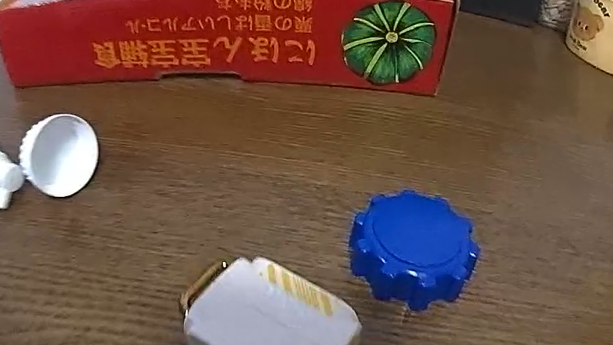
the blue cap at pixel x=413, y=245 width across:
2 inches
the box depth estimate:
10 inches
